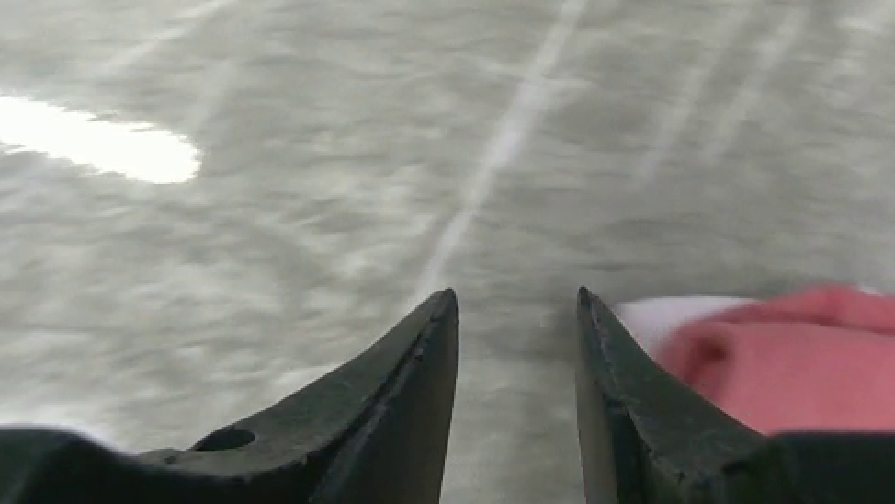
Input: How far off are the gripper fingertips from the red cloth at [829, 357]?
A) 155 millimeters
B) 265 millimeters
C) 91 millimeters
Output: C
